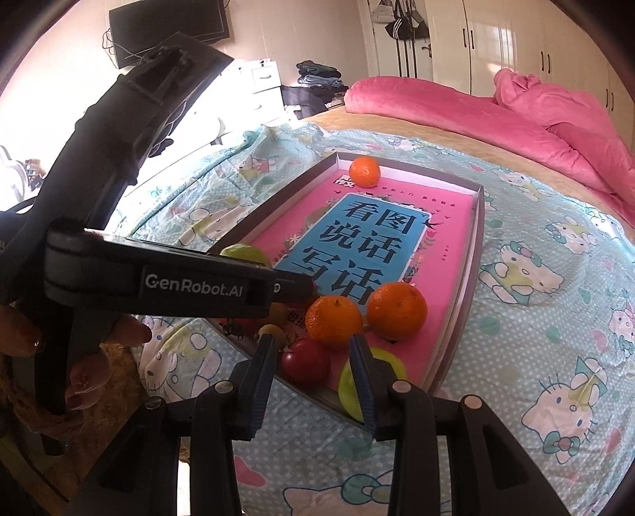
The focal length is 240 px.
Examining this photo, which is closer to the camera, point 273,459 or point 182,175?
point 273,459

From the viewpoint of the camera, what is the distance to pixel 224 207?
13.55 inches

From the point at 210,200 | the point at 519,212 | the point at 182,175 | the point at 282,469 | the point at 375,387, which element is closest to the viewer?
the point at 375,387

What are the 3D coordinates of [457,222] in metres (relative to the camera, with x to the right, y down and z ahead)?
(0.163, -0.064, 0.241)

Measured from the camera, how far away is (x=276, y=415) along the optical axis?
0.149 meters

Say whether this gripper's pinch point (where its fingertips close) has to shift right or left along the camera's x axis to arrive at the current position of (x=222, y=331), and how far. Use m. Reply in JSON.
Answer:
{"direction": "left", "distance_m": 0.068}

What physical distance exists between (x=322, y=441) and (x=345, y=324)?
8.0 cm

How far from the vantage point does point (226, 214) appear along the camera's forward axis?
0.318 m

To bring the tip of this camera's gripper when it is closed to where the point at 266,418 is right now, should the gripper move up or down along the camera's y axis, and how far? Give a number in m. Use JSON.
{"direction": "down", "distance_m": 0.062}

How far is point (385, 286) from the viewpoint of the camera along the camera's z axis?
0.165m

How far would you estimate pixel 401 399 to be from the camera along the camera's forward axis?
2.80 inches

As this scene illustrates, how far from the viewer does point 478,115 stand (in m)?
0.459

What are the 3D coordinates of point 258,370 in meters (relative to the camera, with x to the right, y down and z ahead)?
(-0.023, 0.037, 0.092)

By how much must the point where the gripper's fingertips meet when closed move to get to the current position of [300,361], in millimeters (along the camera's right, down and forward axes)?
(-10, 15, 14)

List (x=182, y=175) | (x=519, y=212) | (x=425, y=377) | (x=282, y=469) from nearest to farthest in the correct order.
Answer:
(x=282, y=469), (x=425, y=377), (x=519, y=212), (x=182, y=175)

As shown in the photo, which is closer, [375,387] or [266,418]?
[375,387]

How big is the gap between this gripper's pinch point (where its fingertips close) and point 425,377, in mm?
82

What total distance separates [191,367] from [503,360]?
10.23 inches

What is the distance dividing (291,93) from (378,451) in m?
1.783

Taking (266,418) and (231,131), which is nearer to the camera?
(266,418)

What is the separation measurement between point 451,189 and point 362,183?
12.3cm

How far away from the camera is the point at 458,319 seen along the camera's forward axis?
151 mm

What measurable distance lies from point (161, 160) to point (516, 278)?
130.2 cm

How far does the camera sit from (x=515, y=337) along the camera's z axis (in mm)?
151

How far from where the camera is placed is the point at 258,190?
1.168 feet

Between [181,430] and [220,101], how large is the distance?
1.467 meters

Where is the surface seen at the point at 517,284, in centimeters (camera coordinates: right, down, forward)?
(20.4, 0.7, 18.3)
